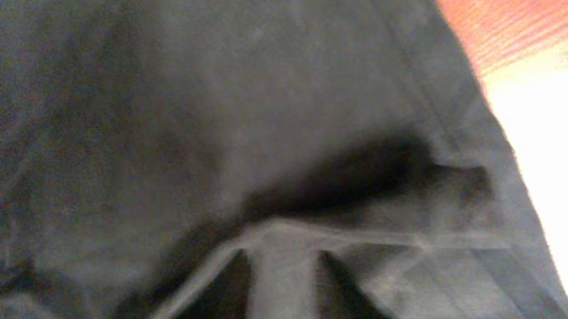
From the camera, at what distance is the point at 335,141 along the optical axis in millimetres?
163

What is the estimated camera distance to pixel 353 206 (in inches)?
6.63

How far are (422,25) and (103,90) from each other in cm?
19.8

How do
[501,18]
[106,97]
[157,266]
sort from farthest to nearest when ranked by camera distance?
[157,266], [106,97], [501,18]

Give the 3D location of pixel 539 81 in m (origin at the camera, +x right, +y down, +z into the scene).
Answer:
(0.127, -0.038, 0.140)

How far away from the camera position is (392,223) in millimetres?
164

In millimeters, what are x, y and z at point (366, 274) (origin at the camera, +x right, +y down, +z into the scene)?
(53, 71, 177)

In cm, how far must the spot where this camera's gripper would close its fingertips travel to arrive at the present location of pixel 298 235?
8.6

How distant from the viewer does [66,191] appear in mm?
215

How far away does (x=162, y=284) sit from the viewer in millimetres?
214

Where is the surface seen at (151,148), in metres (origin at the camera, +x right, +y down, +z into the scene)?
(-0.087, -0.007, 0.191)

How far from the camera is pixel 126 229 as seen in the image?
0.690 feet

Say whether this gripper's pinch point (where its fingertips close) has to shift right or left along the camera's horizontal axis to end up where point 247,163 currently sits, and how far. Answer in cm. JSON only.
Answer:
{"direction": "left", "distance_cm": 2.1}

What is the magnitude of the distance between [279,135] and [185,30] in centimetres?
8.4

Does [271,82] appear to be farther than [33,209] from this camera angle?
No

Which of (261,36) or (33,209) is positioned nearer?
(261,36)

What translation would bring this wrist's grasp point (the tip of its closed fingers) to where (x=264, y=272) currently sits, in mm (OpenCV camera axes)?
(-11, 41, 97)

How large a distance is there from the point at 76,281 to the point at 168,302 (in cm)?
8.3

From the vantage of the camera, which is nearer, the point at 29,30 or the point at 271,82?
the point at 271,82

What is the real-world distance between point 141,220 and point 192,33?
0.436ft

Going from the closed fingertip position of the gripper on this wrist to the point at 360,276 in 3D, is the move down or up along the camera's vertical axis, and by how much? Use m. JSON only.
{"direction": "down", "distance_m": 0.038}

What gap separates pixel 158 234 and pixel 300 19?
170 millimetres

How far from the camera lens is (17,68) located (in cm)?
20.1

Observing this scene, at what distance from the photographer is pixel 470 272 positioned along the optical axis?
164 mm

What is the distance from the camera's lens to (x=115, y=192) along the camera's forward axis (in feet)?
0.67

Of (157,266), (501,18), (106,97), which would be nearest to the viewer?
(501,18)
